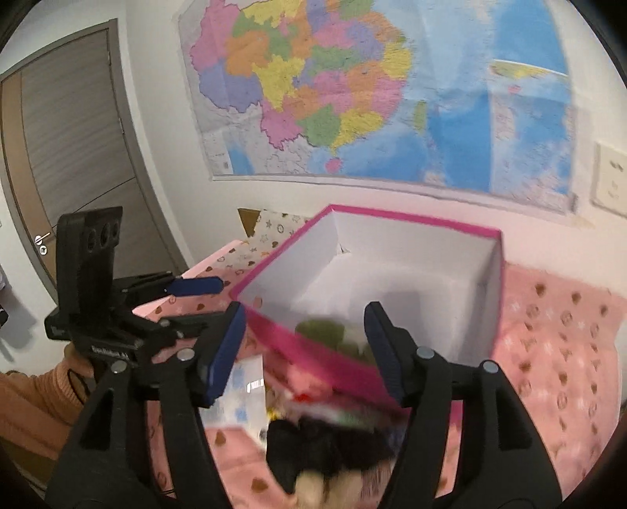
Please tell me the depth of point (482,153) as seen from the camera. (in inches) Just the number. 9.4
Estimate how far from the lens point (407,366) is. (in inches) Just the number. 2.7
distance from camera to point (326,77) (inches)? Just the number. 12.9
